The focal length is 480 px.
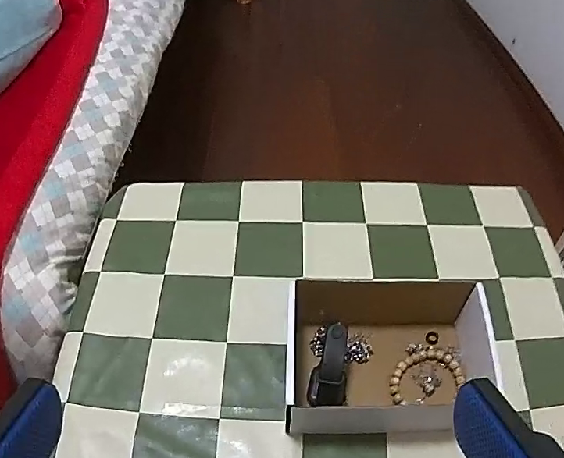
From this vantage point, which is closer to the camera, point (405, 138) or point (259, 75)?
point (405, 138)

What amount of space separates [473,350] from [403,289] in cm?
9.2

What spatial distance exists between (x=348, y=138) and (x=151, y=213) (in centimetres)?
92.5

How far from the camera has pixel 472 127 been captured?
145.6 cm

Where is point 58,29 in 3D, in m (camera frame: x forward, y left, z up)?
(0.851, 0.453, 0.417)

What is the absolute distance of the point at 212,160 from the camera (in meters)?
1.325

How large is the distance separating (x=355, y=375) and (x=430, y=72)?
152.4cm

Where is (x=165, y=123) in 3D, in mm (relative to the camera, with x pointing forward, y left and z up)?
(1440, 361, 330)

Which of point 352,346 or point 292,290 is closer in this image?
point 292,290

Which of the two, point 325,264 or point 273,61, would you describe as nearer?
point 325,264

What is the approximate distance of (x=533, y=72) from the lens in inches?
59.25

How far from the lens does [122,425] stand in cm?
40.0

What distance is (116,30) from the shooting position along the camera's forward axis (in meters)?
0.887

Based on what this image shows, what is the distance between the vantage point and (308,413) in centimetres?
35.8

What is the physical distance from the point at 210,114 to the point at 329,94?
39.9 cm

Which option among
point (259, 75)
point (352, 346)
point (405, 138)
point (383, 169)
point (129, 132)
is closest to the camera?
point (352, 346)

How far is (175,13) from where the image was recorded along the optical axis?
1111mm

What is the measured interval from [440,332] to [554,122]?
126.5 centimetres

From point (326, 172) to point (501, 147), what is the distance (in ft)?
1.950

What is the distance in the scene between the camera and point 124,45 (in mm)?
863

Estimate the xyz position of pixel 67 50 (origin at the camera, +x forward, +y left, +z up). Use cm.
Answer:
(78.8, 39.5, 33.8)

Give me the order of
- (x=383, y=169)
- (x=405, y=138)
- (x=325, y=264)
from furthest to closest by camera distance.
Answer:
(x=405, y=138), (x=383, y=169), (x=325, y=264)

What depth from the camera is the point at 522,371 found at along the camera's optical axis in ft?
1.435
